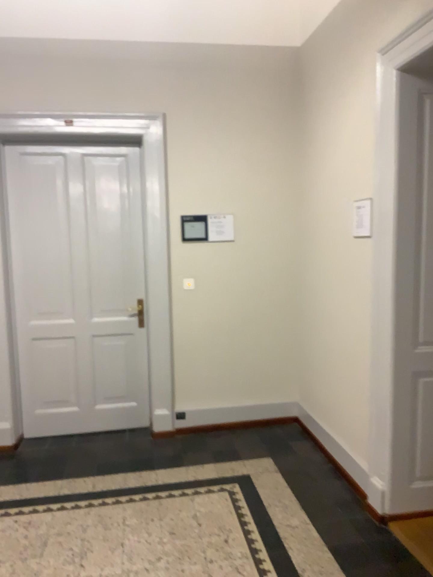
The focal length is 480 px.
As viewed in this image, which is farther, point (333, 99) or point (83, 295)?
point (83, 295)

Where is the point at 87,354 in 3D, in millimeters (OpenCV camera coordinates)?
(-1028, 578, 3904)

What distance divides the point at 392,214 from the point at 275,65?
6.23 feet

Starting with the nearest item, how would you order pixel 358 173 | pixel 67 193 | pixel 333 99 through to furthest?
pixel 358 173, pixel 333 99, pixel 67 193

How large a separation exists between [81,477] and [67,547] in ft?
2.31

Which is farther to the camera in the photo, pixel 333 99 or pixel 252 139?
pixel 252 139

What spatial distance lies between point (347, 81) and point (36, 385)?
315 centimetres

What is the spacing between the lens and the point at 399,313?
2.49 meters

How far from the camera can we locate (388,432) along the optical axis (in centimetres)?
258

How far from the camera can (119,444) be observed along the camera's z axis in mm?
3756

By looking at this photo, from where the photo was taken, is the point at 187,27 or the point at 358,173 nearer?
the point at 358,173

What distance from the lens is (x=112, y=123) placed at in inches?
141

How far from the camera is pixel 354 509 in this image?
2.72 meters

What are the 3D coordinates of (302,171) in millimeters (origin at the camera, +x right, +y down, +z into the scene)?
(689, -882, 3852)

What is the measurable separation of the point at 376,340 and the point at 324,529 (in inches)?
40.8

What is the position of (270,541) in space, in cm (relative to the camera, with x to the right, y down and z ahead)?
(28, 131, 245)

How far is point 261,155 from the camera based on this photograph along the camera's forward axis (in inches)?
150

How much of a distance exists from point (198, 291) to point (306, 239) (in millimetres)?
941

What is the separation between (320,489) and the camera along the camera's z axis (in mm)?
2949

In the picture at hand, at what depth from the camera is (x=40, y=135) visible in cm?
360

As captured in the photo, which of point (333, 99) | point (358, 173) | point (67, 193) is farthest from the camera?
point (67, 193)

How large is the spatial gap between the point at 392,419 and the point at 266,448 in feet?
4.13

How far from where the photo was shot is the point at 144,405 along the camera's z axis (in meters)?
3.98
